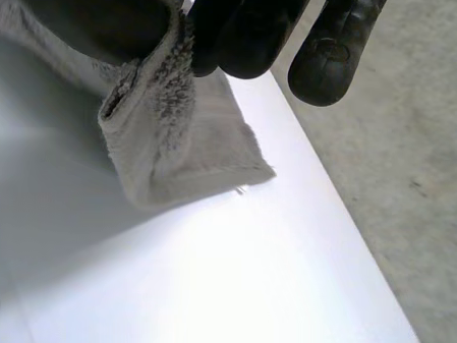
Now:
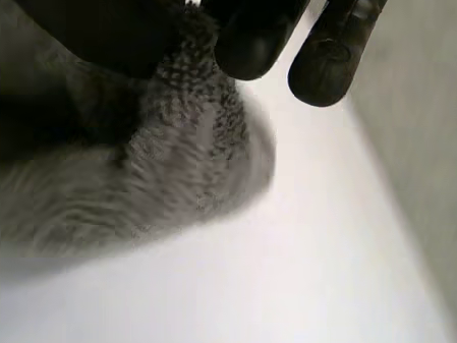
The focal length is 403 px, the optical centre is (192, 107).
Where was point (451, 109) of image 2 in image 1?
[392, 128]
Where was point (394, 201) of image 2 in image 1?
[352, 220]
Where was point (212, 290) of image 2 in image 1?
[152, 296]
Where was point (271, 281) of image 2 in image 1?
[215, 290]
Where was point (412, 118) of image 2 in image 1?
[360, 140]
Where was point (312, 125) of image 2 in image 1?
[263, 150]
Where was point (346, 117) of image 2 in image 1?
[299, 142]
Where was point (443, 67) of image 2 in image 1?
[381, 91]
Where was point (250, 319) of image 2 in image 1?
[193, 324]
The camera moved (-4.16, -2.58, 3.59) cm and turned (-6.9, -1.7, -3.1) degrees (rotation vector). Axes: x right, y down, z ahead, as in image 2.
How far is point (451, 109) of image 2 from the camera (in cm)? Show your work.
In image 1: (392, 128)
Lens distortion: small
Corrected for the turn = (392, 128) rotated by (6.9, 1.7, 3.1) degrees = (407, 91)
Disparity in x = 407 - 451 = -44 px
Pixels from centre = 407 - 192 = 215 px
Depth = (focal length * move right - pixels from centre * move ahead) / disparity = (403 * (-4.16) - 215 * 3.59) / (-44) = (-1676.48 - 771.85) / (-44) = -2448.33 / (-44) = 55.6 cm
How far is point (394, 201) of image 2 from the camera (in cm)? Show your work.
In image 1: (352, 220)
Lens distortion: small
Corrected for the turn = (352, 220) rotated by (6.9, 1.7, 3.1) degrees = (356, 179)
Disparity in x = 356 - 394 = -38 px
Pixels from centre = 356 - 192 = 164 px
Depth = (focal length * move right - pixels from centre * move ahead) / disparity = (403 * (-4.16) - 164 * 3.59) / (-38) = (-1676.48 - 588.76) / (-38) = -2265.24 / (-38) = 59.6 cm
